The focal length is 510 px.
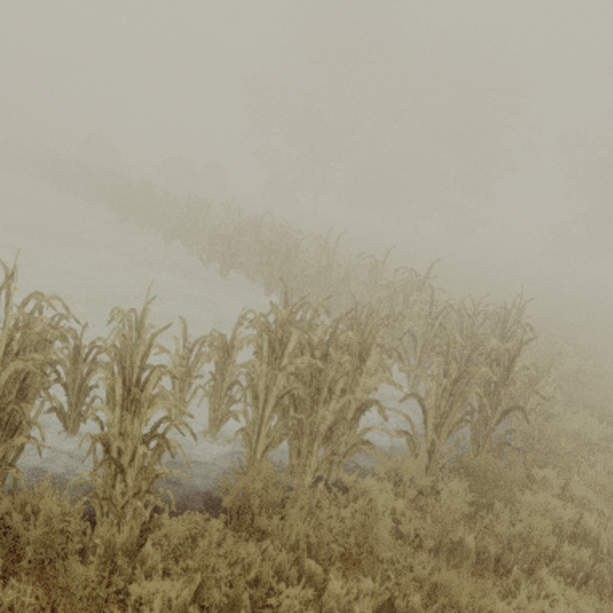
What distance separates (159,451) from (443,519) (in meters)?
2.85

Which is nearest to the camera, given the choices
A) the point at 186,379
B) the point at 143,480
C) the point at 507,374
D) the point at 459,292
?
the point at 143,480

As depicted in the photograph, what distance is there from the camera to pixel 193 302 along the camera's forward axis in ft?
40.5

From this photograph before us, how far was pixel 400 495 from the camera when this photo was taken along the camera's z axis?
5543 mm

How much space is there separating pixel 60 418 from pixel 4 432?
1.45 metres

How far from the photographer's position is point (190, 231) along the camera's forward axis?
55.6 ft

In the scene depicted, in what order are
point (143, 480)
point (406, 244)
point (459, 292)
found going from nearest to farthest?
point (143, 480) → point (459, 292) → point (406, 244)

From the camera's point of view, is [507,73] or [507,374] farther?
[507,73]

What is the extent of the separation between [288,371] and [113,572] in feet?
8.09

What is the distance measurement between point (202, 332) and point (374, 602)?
7.11 m

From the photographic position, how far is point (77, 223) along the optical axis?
18.8 meters

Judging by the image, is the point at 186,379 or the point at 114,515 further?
the point at 186,379

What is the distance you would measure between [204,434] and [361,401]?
7.00 feet

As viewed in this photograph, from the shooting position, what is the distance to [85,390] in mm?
5439

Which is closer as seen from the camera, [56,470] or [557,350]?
[56,470]

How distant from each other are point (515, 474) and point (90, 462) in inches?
181
